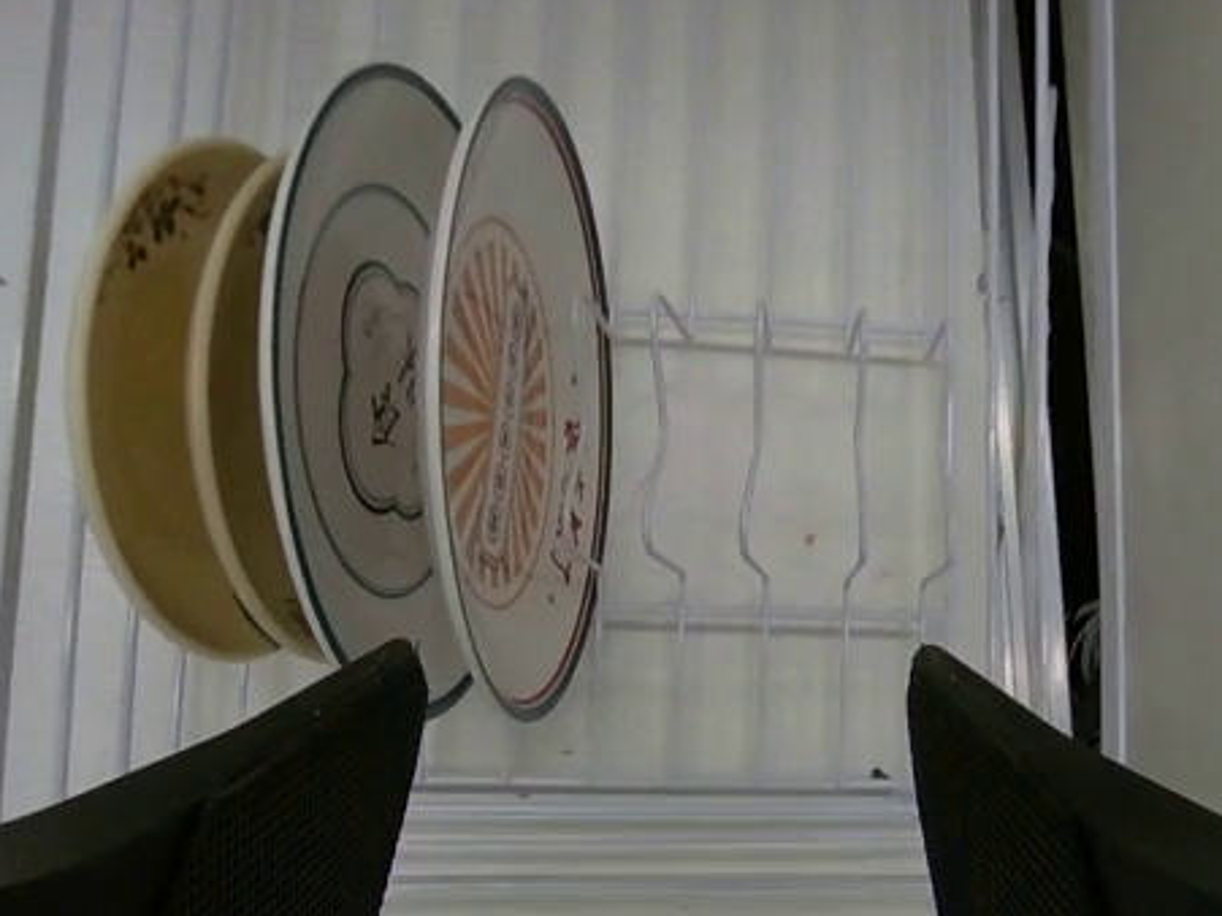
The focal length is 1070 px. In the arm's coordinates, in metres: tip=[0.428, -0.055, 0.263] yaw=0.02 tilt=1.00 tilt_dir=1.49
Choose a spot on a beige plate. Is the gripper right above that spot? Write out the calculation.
Beige plate: at (147, 261)
Going straight down, the gripper lands at: (589, 665)
Gap right in the image ≈ -0.122 m
Gap up in the image ≈ 0.102 m
Image right, in the arm's axes = (cos(yaw), sin(yaw)) = (cos(0.02), sin(0.02)) = (1.000, 0.020)
Image up, in the arm's axes = (-sin(yaw), cos(yaw)) = (-0.020, 1.000)
Move = gap right × image right + gap up × image up = -0.122 × (1.000, 0.020) + 0.102 × (-0.020, 1.000) = (-0.124, 0.100) m
Goal = tip + move = (0.428, -0.055) + (-0.124, 0.100) = (0.304, 0.045) m
Distance to move = √((-0.124)² + 0.100²) = 0.159 m
Lined up (within 0.02 m)? 0.159 ≥ 0.02, so no
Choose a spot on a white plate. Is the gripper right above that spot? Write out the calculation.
White plate: at (521, 386)
Going straight down, the gripper lands at: (589, 665)
Gap right in the image ≈ -0.026 m
Gap up in the image ≈ 0.085 m
Image right, in the arm's axes = (cos(yaw), sin(yaw)) = (cos(0.02), sin(0.02)) = (1.000, 0.020)
Image up, in the arm's axes = (-sin(yaw), cos(yaw)) = (-0.020, 1.000)
Move = gap right × image right + gap up × image up = -0.026 × (1.000, 0.020) + 0.085 × (-0.020, 1.000) = (-0.028, 0.084) m
Goal = tip + move = (0.428, -0.055) + (-0.028, 0.084) = (0.400, 0.029) m
Distance to move = √((-0.028)² + 0.084²) = 0.089 m
Lined up (within 0.02 m)? 0.089 ≥ 0.02, so no
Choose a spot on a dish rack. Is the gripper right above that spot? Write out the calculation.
Dish rack: at (773, 74)
Going straight down, the gripper lands at: (589, 665)
Gap right in the image ≈ 0.069 m
Gap up in the image ≈ 0.242 m
Image right, in the arm's axes = (cos(yaw), sin(yaw)) = (cos(0.02), sin(0.02)) = (1.000, 0.020)
Image up, in the arm's axes = (-sin(yaw), cos(yaw)) = (-0.020, 1.000)
Move = gap right × image right + gap up × image up = 0.069 × (1.000, 0.020) + 0.242 × (-0.020, 1.000) = (0.064, 0.243) m
Goal = tip + move = (0.428, -0.055) + (0.064, 0.243) = (0.492, 0.188) m
Distance to move = √(0.064² + 0.243²) = 0.251 m
Lined up (within 0.02 m)? 0.251 ≥ 0.02, so no
